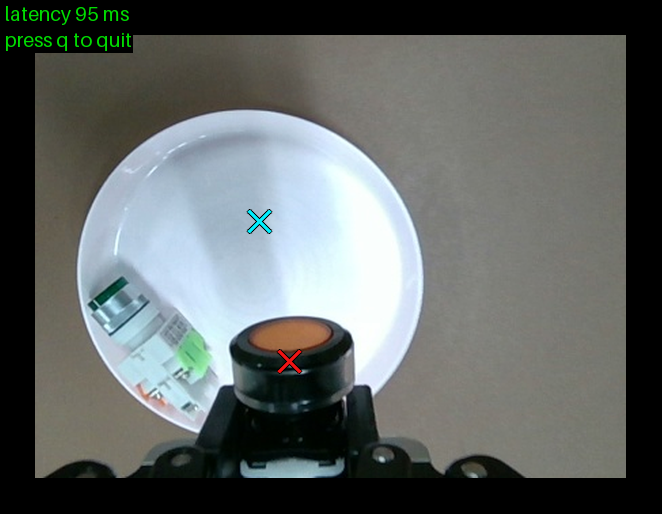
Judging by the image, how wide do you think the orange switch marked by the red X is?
Something like 3.2 cm.
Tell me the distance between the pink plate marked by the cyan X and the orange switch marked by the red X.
They're about 16.3 cm apart.
